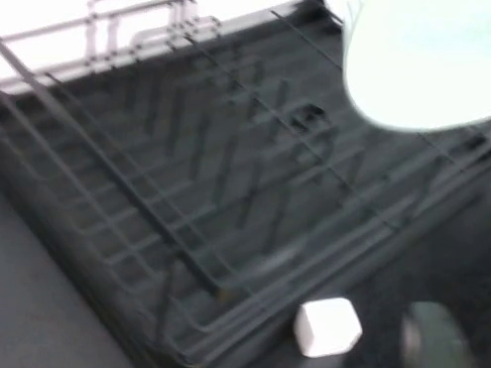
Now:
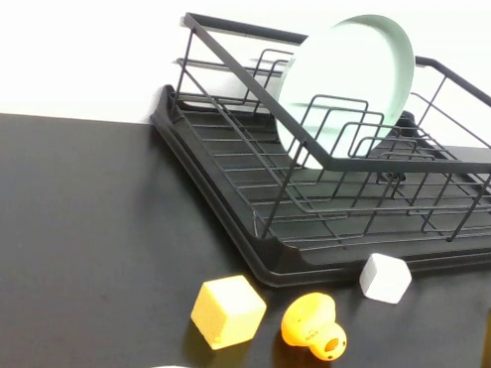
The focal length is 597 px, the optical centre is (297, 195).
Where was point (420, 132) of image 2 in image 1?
[336, 20]
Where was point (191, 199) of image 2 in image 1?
[51, 273]
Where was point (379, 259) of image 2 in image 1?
[311, 312]
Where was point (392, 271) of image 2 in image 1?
[330, 325]
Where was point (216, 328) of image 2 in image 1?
out of view
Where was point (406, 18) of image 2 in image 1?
out of view
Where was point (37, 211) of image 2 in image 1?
out of view
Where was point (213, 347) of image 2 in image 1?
out of view
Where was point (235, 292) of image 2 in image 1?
out of view
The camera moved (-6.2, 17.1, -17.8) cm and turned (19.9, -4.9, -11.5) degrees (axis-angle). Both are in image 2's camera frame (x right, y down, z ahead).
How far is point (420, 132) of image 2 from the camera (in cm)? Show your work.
In image 1: (336, 20)
Lens distortion: small
Without the rotation = (336, 20) rotated by (-19.9, 4.9, 11.5) degrees = (398, 246)
Shift in y = 246 − 132 = 114 px
Pixels from centre = 246 − 195 = 51 px
Depth = (focal length × move down − pixels from centre × move ahead) / shift = (597 × 17.1 − 51 × (-17.8)) / 114 = (10208.7 − (-907.8)) / 114 = 11116.5 / 114 = 97.5 cm
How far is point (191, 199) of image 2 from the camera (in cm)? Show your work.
In image 1: (51, 273)
Lens distortion: small
Without the rotation = (51, 273) rotated by (-19.9, 4.9, 11.5) degrees = (56, 443)
Shift in y = 443 − 199 = 244 px
Pixels from centre = 443 − 195 = 248 px
Depth = (focal length × move down − pixels from centre × move ahead) / shift = (597 × 17.1 − 248 × (-17.8)) / 244 = (10208.7 − (-4414.4)) / 244 = 14623.1 / 244 = 59.9 cm
